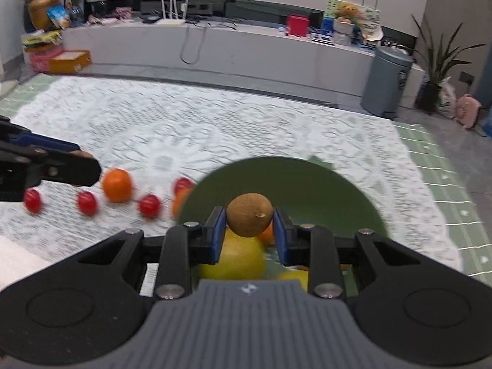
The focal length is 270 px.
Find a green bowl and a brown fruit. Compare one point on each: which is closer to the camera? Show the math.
Green bowl: pixel (326, 188), depth ≈ 29.5 cm
Brown fruit: pixel (249, 214), depth ≈ 14.1 cm
Depths: 14.1 < 29.5
Closer: brown fruit
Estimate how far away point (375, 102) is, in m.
1.544
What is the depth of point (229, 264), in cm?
21.6
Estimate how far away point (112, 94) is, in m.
0.566
